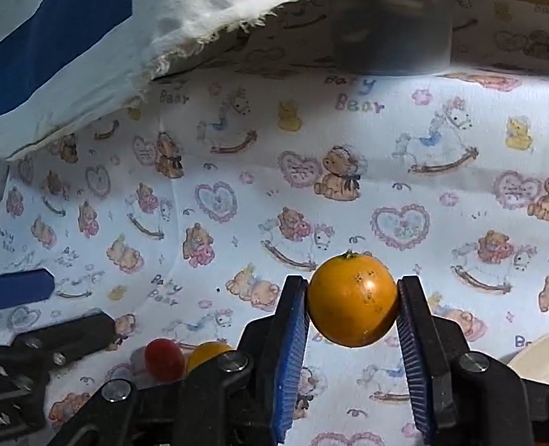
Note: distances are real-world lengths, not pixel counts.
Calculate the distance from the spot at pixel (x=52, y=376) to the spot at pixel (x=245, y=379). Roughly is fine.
8 in or so.
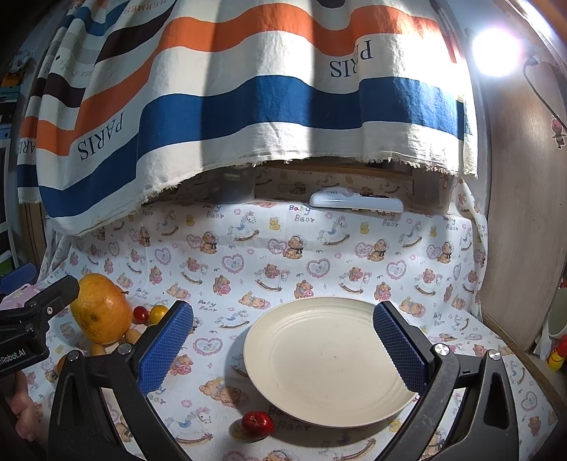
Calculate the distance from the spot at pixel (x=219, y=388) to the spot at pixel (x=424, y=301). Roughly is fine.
13 in or so.
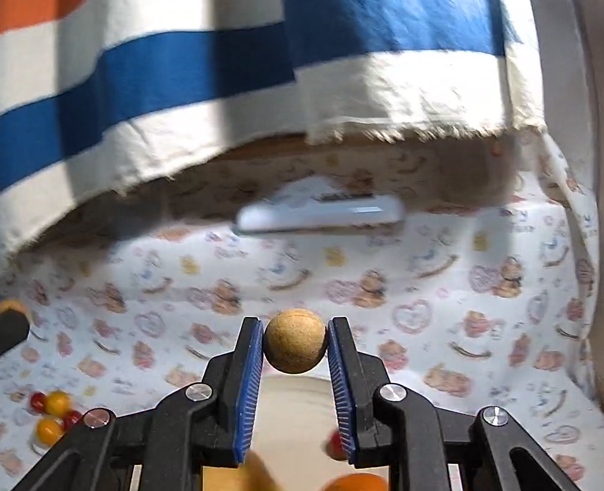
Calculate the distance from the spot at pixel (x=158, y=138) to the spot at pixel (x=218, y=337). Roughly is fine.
8 in or so.
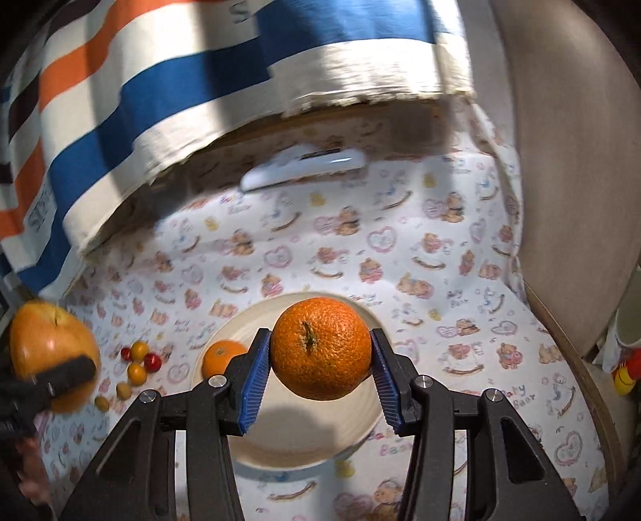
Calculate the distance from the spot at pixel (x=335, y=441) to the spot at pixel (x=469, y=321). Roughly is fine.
8 in or so.
